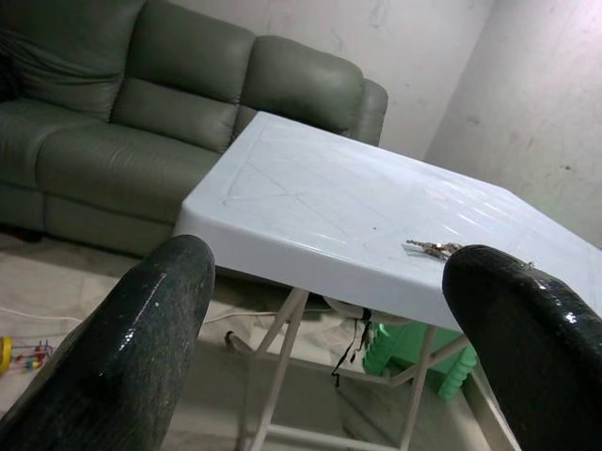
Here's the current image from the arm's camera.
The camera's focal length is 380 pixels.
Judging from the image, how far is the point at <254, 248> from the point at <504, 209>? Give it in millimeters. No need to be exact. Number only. 681
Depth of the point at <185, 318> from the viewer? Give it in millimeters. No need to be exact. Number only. 80
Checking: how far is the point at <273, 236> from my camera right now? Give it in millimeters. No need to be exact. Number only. 348
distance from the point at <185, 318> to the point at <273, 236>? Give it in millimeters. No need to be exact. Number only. 268
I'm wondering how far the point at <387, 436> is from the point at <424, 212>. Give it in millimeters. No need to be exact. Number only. 766
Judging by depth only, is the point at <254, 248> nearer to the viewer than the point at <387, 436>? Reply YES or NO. YES
